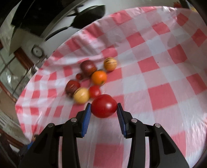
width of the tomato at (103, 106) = 3.9 centimetres
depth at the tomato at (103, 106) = 10.8 centimetres
